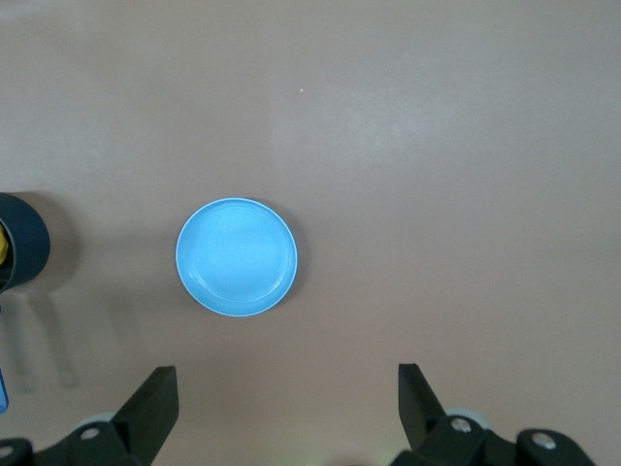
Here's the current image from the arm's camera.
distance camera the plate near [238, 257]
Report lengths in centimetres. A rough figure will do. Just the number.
62
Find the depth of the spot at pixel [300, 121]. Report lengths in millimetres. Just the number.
592
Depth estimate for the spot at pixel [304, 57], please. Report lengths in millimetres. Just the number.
575
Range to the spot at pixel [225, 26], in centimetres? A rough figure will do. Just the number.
57
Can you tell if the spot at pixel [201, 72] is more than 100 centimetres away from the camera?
No
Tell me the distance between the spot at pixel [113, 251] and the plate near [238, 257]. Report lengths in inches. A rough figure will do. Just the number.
8
